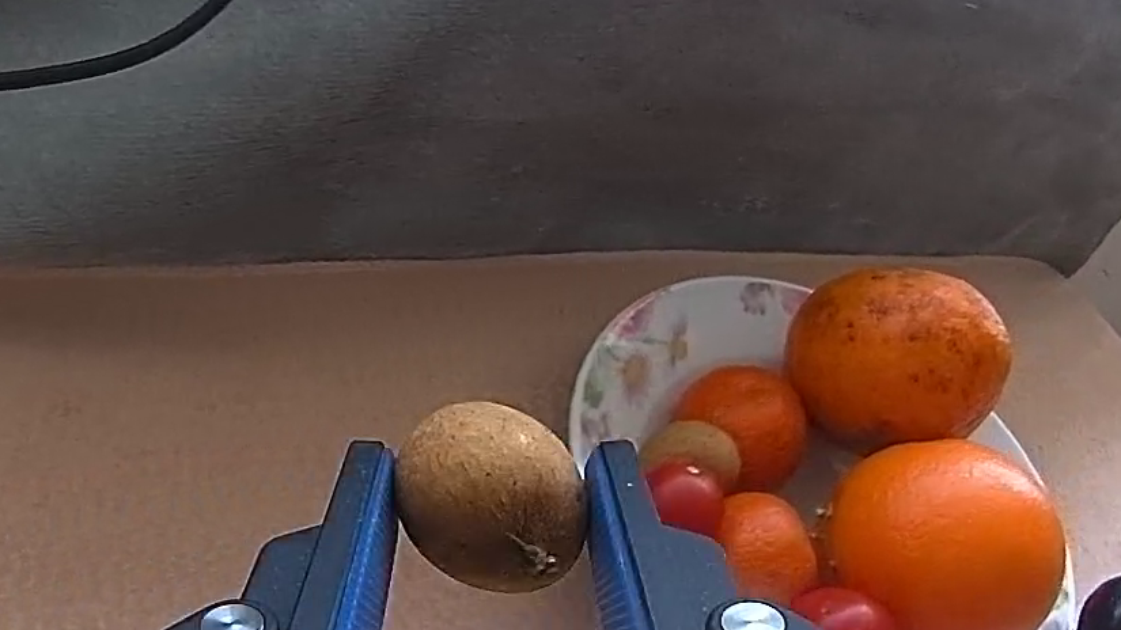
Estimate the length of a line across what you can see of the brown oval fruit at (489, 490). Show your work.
True size ≈ 2.8 cm
Edge pixels: (481, 400), (499, 592)
Size in the image = sqrt((499 - 481)^2 + (592 - 400)^2) = 193 px
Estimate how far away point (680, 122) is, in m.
0.255
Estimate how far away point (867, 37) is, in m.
0.257
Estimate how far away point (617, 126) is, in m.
0.244
